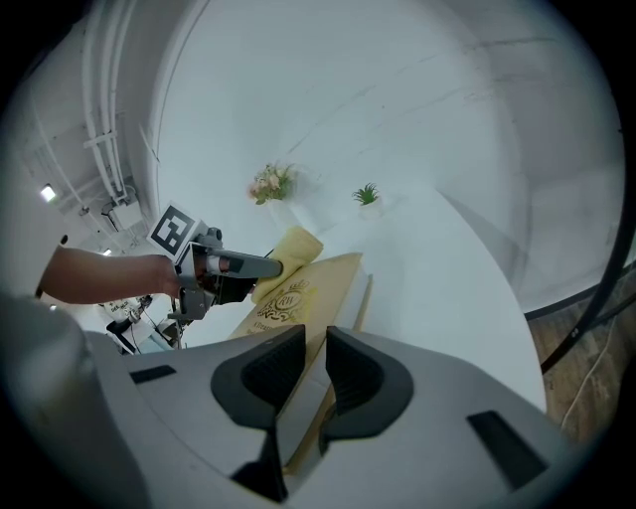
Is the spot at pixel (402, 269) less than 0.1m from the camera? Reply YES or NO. NO
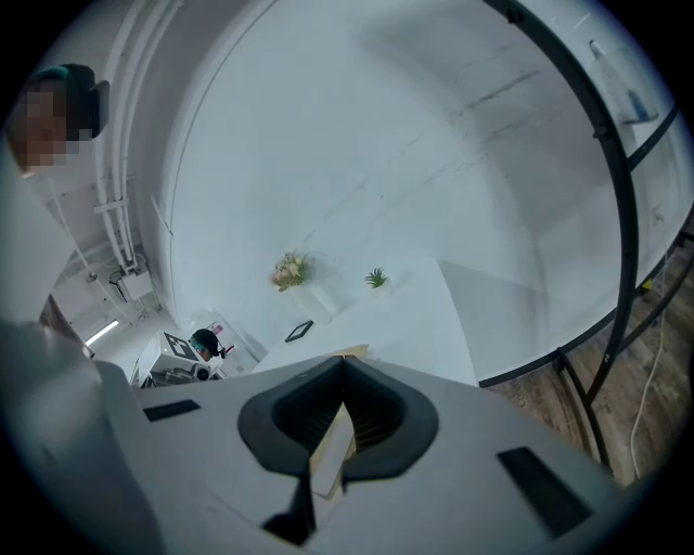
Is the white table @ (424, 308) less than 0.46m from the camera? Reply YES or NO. YES
